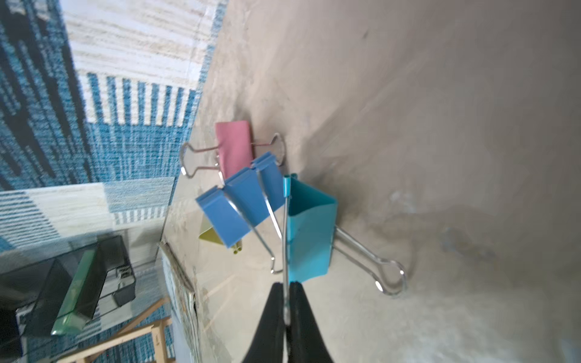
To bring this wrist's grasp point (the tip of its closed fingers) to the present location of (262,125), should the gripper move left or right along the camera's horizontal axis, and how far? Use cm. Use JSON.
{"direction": "left", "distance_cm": 1.9}

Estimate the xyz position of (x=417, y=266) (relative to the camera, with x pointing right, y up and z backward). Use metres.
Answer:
(0.056, -0.035, -0.088)

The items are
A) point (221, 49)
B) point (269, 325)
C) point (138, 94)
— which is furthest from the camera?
point (138, 94)

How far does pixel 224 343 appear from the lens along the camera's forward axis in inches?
11.63

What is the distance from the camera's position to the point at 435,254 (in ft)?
0.269

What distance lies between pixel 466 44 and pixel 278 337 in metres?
0.107

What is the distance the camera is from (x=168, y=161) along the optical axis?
0.369 meters

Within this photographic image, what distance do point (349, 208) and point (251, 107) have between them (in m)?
0.107

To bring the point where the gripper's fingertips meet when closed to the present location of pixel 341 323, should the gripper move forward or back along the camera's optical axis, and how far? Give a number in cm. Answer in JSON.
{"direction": "forward", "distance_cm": 2.9}

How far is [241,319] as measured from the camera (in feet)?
0.778

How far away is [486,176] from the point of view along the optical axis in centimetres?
6.8

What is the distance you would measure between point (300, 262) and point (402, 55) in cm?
9.7

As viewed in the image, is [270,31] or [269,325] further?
[270,31]

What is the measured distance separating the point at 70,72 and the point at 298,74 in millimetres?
227

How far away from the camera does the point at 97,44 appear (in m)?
0.183

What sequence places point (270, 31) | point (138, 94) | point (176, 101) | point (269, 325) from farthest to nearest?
point (176, 101) → point (138, 94) → point (270, 31) → point (269, 325)

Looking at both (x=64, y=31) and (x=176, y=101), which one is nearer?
(x=64, y=31)

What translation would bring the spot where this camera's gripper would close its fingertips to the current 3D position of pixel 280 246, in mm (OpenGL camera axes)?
(-6, 1, -65)

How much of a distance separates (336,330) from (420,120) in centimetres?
12.1

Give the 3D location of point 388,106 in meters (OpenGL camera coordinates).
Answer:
(0.044, 0.029, -0.088)

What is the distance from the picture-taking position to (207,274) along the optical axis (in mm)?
309

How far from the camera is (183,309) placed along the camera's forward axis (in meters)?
0.458

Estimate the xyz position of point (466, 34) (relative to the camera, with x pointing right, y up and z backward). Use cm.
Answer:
(5.9, 4.5, -6.7)

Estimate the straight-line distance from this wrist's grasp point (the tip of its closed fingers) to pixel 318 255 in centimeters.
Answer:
2.4

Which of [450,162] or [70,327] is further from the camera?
[70,327]

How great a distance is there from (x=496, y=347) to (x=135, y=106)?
34.5 centimetres

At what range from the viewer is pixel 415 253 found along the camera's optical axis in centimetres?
8.8
